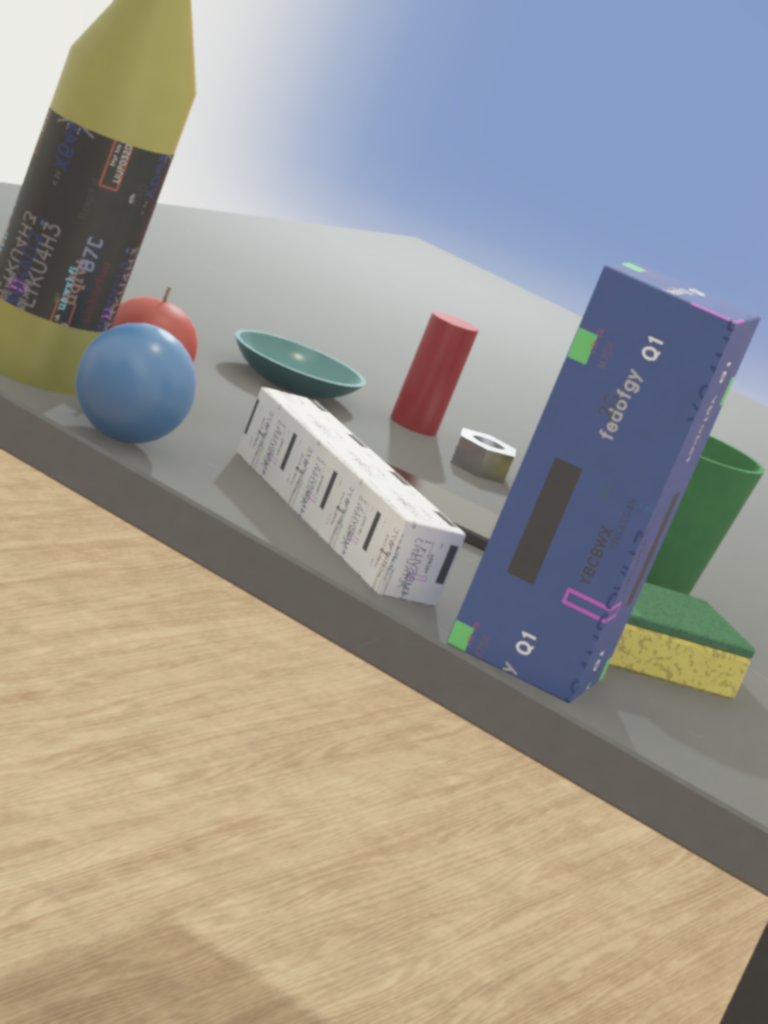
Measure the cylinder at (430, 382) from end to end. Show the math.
True span ~ 8.4 cm
Edge pixels: (411, 430), (457, 317)
Span in pixels = sqrt((457 - 411)**2 + (430 - 317)**2) = 122 px
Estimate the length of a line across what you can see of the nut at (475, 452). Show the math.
True span ~ 3.9 cm
Edge pixels: (456, 445), (509, 467)
Span in pixels = sqrt((509 - 456)**2 + (467 - 445)**2) = 57 px
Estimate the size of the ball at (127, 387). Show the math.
True span ~ 6.6 cm
Edge pixels: (82, 410), (189, 356)
Span in pixels = sqrt((189 - 82)**2 + (410 - 356)**2) = 120 px
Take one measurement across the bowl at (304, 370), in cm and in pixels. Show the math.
True span ~ 8.4 cm
Edge pixels: (238, 344), (354, 391)
Span in pixels = sqrt((354 - 238)**2 + (391 - 344)**2) = 125 px
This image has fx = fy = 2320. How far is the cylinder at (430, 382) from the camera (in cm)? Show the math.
Distance = focal length * true span / span in pixels = 2320 * 8.4 / 122 = 159.7 cm
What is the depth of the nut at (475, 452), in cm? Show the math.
Distance = focal length * true span / span in pixels = 2320 * 3.9 / 57 = 158.7 cm
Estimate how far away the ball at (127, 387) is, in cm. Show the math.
Distance = focal length * true span / span in pixels = 2320 * 6.6 / 120 = 127.6 cm
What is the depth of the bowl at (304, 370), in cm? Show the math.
Distance = focal length * true span / span in pixels = 2320 * 8.4 / 125 = 155.9 cm
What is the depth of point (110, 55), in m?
1.286
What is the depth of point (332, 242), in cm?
227.0
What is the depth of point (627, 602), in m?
1.178
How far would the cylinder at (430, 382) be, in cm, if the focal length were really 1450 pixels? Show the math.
Distance = focal length * true span / span in pixels = 1450 * 8.4 / 122 = 99.8 cm
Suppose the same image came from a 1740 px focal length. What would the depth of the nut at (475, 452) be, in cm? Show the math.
Distance = focal length * true span / span in pixels = 1740 * 3.9 / 57 = 119.1 cm
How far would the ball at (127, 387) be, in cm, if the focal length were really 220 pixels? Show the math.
Distance = focal length * true span / span in pixels = 220 * 6.6 / 120 = 12.1 cm
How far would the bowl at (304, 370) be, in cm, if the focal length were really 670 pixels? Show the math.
Distance = focal length * true span / span in pixels = 670 * 8.4 / 125 = 45.0 cm
